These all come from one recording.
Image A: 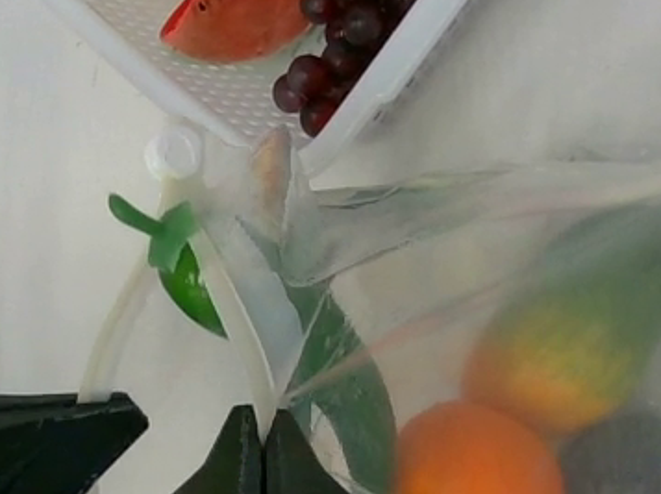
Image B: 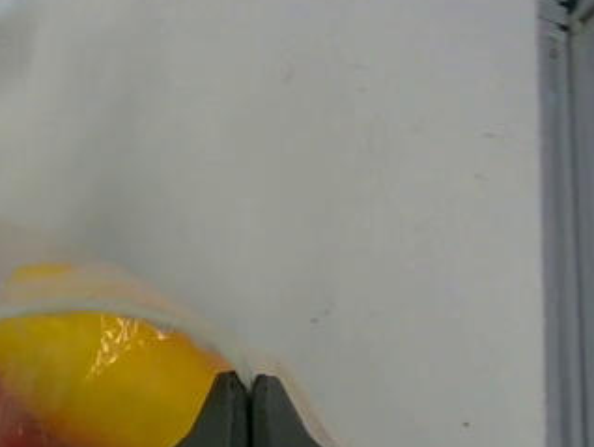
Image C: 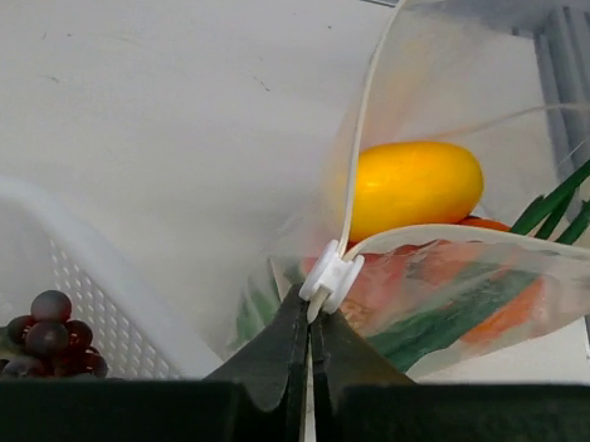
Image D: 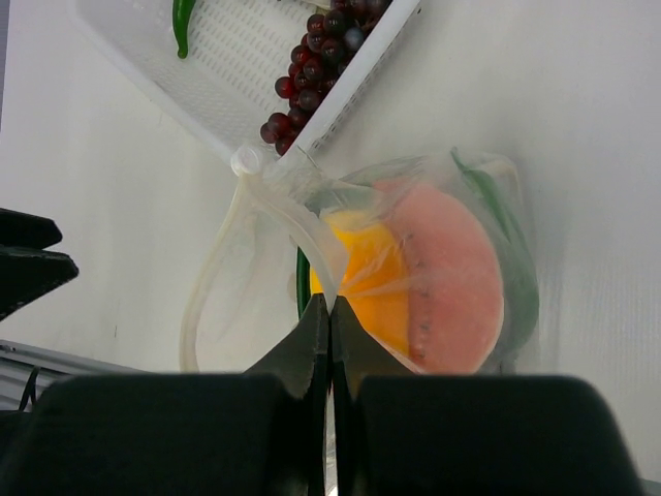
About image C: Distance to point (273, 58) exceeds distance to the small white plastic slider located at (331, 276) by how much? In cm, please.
38.4 centimeters.
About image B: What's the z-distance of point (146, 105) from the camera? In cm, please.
51.6 centimeters.
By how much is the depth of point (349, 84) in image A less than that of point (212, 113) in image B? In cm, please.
15.6 centimeters.
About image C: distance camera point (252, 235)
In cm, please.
39.2 centimeters.
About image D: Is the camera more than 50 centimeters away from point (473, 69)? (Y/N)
N.
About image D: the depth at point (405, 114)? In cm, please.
38.7 centimeters.
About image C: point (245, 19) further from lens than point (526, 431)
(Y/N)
Y.
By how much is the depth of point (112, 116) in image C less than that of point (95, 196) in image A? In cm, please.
7.0 centimeters.
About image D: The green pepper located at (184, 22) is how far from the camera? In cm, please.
47.3 centimeters.
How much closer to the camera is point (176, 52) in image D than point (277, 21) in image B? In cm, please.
9.7 centimeters.
